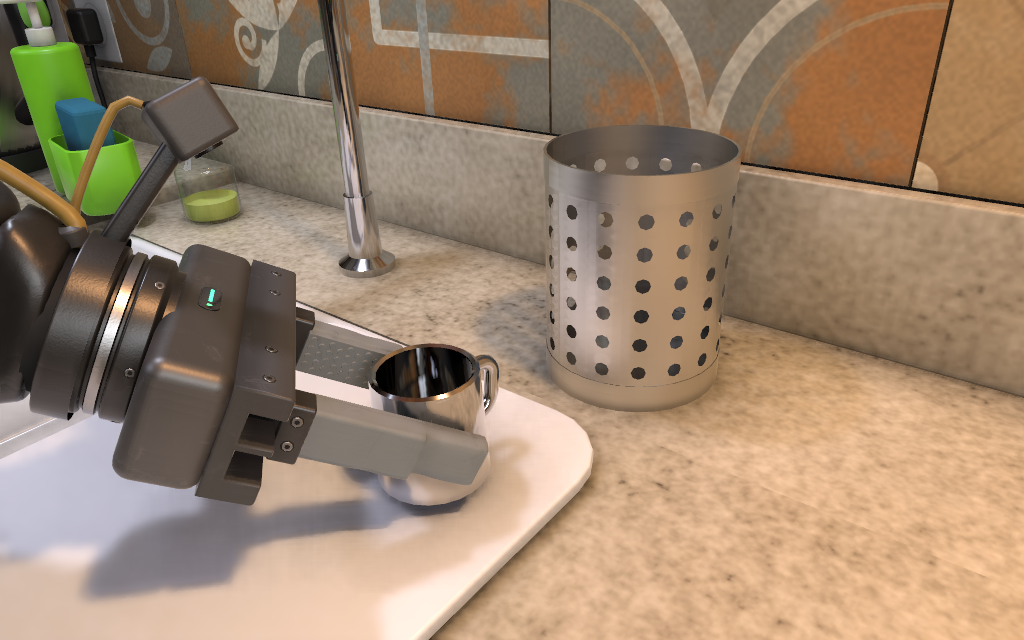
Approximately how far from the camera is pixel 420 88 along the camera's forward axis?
597 millimetres

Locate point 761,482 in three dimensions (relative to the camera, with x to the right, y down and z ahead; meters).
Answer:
(0.116, 0.076, 0.341)

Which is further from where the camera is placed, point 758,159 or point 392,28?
point 392,28

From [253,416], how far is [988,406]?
366mm

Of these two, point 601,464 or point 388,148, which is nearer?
point 601,464

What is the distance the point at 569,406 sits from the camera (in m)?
0.401

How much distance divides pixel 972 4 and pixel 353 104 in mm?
371

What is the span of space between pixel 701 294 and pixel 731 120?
0.453 ft

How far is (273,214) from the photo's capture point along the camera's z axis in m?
0.700

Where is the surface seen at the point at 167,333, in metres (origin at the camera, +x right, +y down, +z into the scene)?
(-0.115, 0.005, 0.245)

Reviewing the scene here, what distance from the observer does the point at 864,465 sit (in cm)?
34.9

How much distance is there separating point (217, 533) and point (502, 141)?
34.6cm

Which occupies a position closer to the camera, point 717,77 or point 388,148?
point 717,77

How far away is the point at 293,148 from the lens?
28.05 inches

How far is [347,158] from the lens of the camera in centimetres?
53.1

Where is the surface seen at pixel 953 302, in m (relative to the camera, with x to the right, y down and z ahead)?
(0.238, -0.009, 0.395)

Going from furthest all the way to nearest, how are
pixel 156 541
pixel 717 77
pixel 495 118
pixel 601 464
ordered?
pixel 495 118
pixel 717 77
pixel 601 464
pixel 156 541

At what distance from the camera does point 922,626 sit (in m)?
0.269

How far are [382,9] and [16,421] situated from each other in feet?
1.577

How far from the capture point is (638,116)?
19.08 inches

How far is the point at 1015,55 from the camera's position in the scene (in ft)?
1.144

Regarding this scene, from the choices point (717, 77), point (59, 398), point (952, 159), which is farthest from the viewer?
point (717, 77)

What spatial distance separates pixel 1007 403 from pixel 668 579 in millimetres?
230
